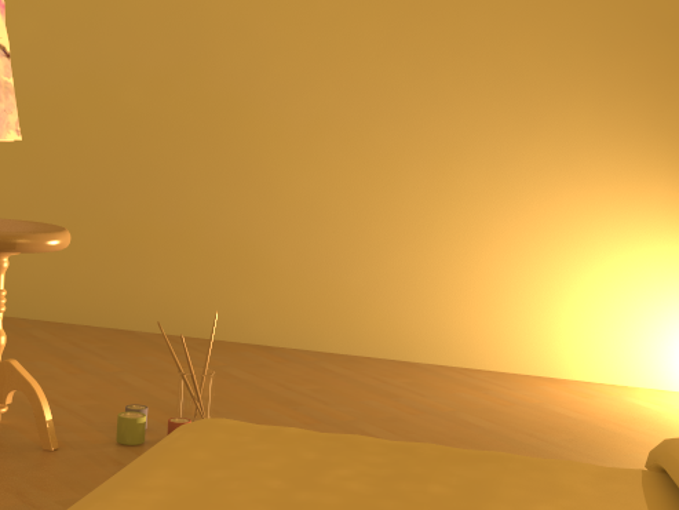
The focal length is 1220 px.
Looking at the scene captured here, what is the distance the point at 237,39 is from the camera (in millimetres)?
4674

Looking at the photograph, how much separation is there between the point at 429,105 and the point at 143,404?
63.8 inches

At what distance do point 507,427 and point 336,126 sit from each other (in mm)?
1465

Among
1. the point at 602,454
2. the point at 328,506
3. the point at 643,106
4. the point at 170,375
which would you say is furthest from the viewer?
the point at 643,106

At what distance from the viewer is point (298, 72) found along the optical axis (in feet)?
15.2

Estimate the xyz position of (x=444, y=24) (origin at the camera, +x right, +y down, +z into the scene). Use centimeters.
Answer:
(39, -85, 452)

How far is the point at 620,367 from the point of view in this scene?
451 centimetres

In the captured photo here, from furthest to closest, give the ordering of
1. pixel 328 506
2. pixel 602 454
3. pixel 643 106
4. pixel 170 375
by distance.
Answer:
pixel 643 106, pixel 170 375, pixel 602 454, pixel 328 506

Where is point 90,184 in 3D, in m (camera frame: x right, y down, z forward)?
(-0.96, -0.27, 4.83)

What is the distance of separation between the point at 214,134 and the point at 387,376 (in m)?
1.16

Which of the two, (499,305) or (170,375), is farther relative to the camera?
(499,305)

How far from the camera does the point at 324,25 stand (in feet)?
15.1

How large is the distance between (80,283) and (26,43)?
36.9 inches

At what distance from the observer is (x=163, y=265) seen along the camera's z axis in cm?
481

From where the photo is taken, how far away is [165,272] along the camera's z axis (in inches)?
189

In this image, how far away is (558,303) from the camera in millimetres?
4532

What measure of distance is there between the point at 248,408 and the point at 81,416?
507mm

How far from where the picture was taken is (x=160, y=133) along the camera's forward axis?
476 centimetres

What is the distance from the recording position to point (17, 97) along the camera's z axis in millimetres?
4856

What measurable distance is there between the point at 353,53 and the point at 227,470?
319 cm

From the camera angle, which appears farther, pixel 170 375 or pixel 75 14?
pixel 75 14

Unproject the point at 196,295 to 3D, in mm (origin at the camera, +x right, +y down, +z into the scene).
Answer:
(-552, 159, 4794)

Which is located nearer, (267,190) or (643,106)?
(643,106)
